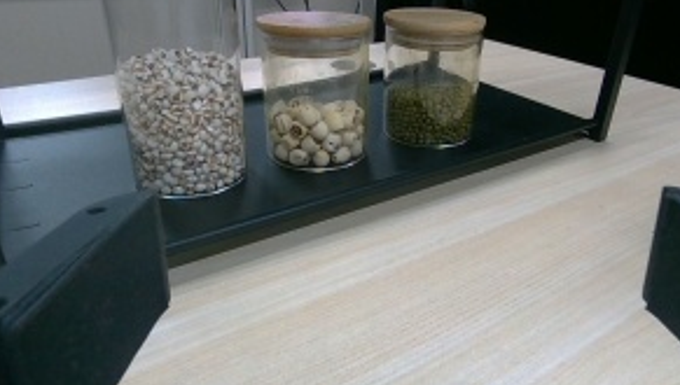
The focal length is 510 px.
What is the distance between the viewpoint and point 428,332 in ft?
0.683

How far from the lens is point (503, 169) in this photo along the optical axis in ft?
1.148

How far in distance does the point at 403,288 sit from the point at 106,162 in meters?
0.214

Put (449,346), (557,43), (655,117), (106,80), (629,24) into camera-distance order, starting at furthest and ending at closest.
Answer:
(557,43) > (106,80) > (655,117) > (629,24) > (449,346)

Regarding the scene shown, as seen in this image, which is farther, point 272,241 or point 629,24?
point 629,24

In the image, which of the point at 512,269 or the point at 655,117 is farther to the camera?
the point at 655,117

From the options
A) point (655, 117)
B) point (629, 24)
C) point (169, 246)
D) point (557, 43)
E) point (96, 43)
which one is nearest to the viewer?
point (169, 246)

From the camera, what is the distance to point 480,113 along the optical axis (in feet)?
1.420

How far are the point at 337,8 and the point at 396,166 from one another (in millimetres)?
1833

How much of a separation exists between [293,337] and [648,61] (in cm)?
99.8

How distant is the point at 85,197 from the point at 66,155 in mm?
66

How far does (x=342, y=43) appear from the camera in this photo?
0.955ft

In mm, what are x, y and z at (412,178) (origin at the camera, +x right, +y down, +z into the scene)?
(44, -9, 306)

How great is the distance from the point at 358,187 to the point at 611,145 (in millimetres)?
227

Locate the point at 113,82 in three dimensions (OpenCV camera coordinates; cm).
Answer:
(-23.3, -11.4, 52.6)

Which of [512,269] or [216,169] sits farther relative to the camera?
[216,169]

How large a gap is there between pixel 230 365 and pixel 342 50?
7.23 inches

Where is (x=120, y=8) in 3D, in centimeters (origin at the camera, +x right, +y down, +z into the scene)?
(-10.5, -8.9, 24.2)

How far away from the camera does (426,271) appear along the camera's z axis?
0.245 m

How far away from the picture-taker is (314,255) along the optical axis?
256 mm

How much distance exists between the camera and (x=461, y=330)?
209 mm

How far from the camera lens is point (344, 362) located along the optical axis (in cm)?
19.4

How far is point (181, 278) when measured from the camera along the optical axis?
0.783ft
